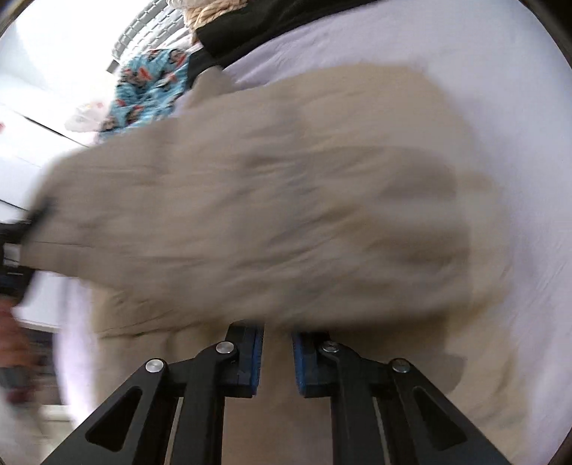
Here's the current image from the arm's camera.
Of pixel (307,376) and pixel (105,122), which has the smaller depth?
Pixel (307,376).

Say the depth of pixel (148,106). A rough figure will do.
483 mm.

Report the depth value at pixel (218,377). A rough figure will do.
62 mm.

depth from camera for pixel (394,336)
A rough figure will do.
101 mm.

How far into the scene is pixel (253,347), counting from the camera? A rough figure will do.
81 mm.

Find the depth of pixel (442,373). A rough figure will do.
80 mm.

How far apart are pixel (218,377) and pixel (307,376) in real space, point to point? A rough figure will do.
30 mm.

